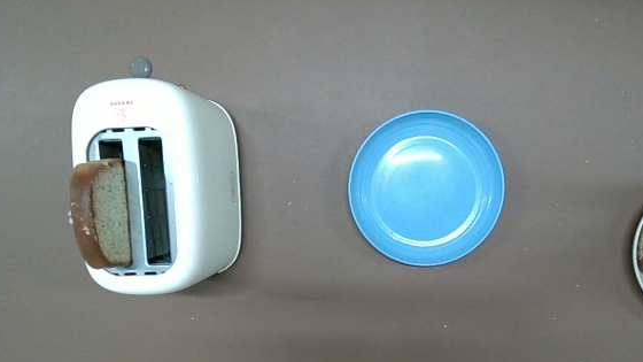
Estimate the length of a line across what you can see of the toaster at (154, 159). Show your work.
Actual size ≈ 21.3 cm
Edges: (147, 79), (168, 291)
Apparent size = √((168 − 147)² + (291 − 79)²) = 213 px
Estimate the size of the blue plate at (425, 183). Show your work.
Actual size ≈ 19.8 cm
Edges: (425, 110), (425, 266)
Apparent size = 266 − 110 = 156 px
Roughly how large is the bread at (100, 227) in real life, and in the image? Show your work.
Actual size ≈ 9.9 cm
Edges: (95, 161), (104, 267)
Apparent size = √((104 − 95)² + (267 − 161)²) = 106 px
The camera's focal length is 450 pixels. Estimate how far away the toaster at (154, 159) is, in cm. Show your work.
Distance = focal length × actual size / apparent size = 450 × 21.3 / 213 = 45.0 cm
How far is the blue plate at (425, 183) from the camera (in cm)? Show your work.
Distance = focal length × actual size / apparent size = 450 × 19.8 / 156 = 57.1 cm
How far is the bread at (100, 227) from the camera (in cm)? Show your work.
Distance = focal length × actual size / apparent size = 450 × 9.9 / 106 = 42.0 cm
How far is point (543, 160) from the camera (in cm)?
57.7
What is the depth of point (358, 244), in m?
0.602
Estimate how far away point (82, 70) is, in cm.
59.6
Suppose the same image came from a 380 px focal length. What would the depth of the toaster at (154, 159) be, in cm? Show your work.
Distance = focal length × actual size / apparent size = 380 × 21.3 / 213 = 38.0 cm
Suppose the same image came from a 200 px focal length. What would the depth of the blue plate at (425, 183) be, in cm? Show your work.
Distance = focal length × actual size / apparent size = 200 × 19.8 / 156 = 25.4 cm
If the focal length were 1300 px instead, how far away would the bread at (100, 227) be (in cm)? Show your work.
Distance = focal length × actual size / apparent size = 1300 × 9.9 / 106 = 121.4 cm
